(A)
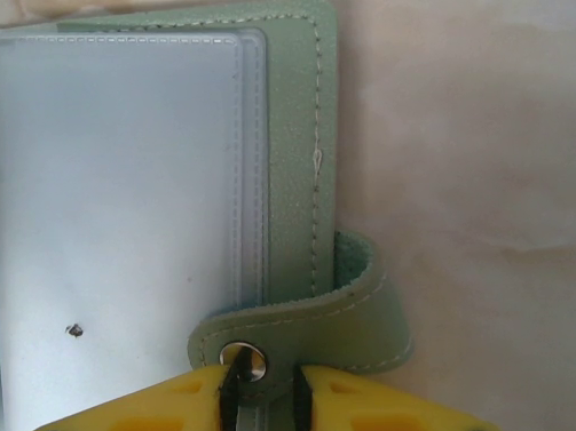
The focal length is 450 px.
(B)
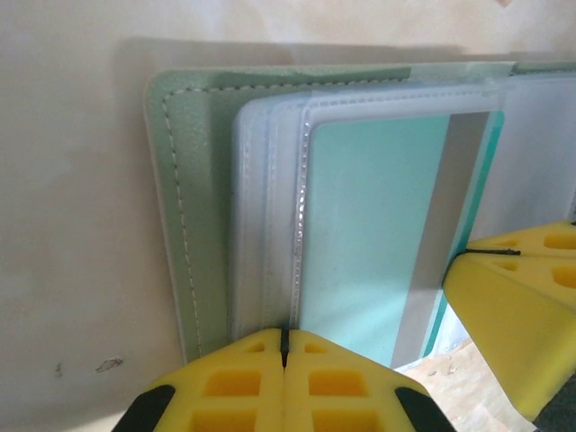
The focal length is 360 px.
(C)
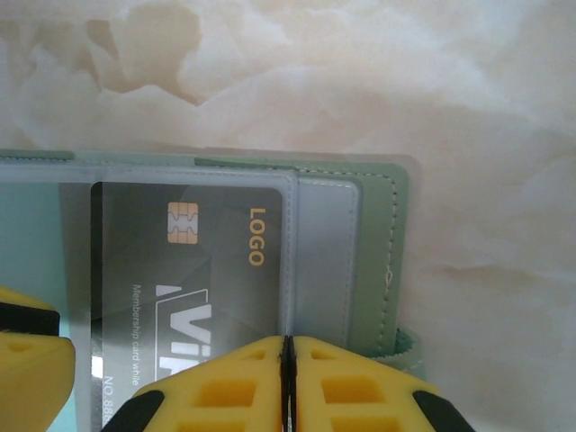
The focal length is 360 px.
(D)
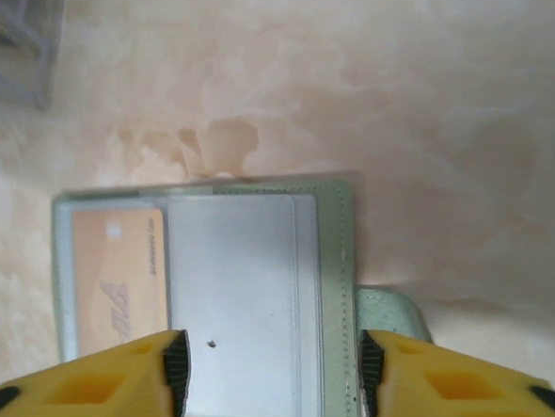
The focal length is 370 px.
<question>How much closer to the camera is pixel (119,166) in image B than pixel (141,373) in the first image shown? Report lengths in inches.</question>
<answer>1.3 inches.</answer>
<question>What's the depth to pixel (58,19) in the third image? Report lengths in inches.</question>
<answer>Approx. 4.4 inches.</answer>
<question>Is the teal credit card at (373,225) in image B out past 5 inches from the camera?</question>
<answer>No.</answer>
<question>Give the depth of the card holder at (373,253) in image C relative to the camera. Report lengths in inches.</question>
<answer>Approx. 3.5 inches.</answer>
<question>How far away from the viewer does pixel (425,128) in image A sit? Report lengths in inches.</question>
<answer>Approx. 3.3 inches.</answer>
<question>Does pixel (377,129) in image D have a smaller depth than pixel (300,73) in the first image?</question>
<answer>No.</answer>
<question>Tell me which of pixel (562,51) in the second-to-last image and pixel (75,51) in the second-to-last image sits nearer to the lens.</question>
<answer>Pixel (562,51) in the second-to-last image.</answer>
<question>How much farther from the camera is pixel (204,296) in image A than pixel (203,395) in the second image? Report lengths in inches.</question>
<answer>1.1 inches.</answer>
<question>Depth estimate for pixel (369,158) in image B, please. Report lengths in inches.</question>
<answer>Approx. 3.2 inches.</answer>
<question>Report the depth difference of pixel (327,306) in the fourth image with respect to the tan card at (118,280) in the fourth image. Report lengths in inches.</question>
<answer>Approx. -1.2 inches.</answer>
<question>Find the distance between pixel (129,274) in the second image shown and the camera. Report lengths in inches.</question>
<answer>Approx. 2.8 inches.</answer>
